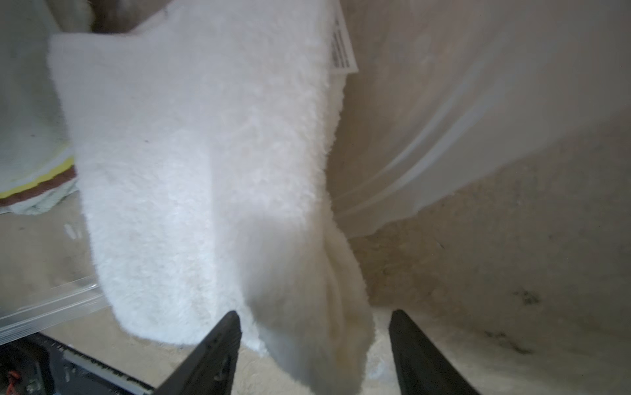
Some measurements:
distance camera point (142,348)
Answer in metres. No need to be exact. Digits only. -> 0.19
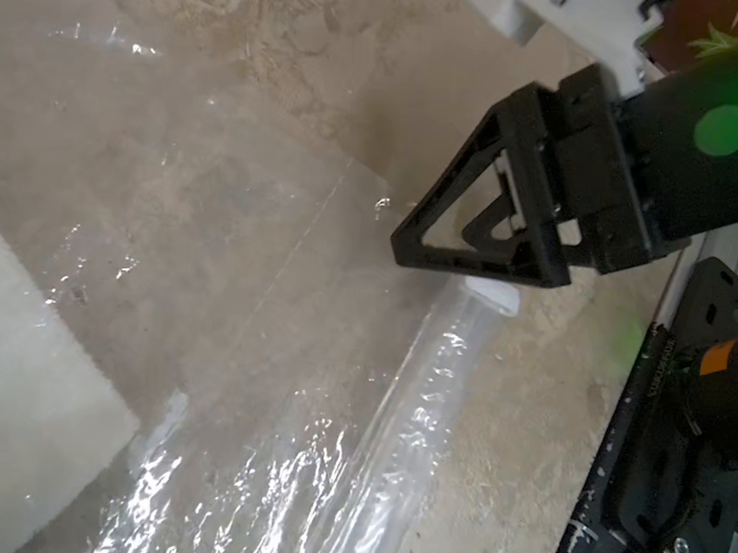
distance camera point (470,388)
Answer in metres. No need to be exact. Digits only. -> 0.29
